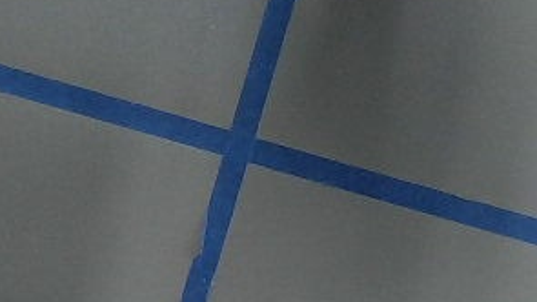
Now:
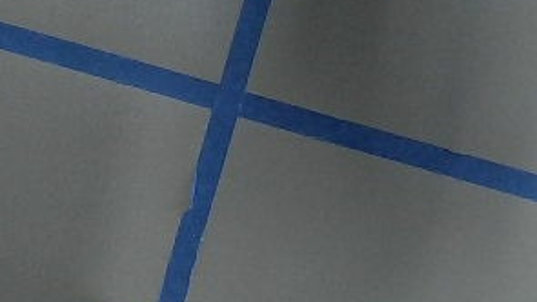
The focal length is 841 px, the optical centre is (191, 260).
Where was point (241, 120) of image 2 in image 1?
[251, 166]
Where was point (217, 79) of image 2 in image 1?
[228, 125]
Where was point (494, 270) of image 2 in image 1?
out of view
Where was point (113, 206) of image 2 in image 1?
[125, 250]
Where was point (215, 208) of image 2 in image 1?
[225, 252]
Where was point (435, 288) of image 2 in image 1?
out of view
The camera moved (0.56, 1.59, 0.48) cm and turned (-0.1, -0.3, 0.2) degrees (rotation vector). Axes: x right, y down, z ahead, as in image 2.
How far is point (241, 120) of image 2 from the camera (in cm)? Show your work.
In image 1: (251, 166)
Lens distortion: small
With the camera's turn undone = (251, 166) rotated by (0.1, 0.3, -0.2) degrees = (255, 164)
Disparity in y = 164 - 120 = 44 px
Pixels from centre = 164 - 260 = -96 px
Depth = (focal length * move down - pixels from centre * move ahead) / disparity = (841 * 1.59 - (-96) * 0.48) / 44 = (1337.19 - (-46.08)) / 44 = 1383.27 / 44 = 31.4 cm
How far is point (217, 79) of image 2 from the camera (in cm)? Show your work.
In image 1: (228, 125)
Lens distortion: small
With the camera's turn undone = (228, 125) rotated by (0.1, 0.3, -0.2) degrees = (232, 123)
Disparity in y = 123 - 79 = 44 px
Pixels from centre = 123 - 260 = -137 px
Depth = (focal length * move down - pixels from centre * move ahead) / disparity = (841 * 1.59 - (-137) * 0.48) / 44 = (1337.19 - (-65.76)) / 44 = 1402.95 / 44 = 31.9 cm
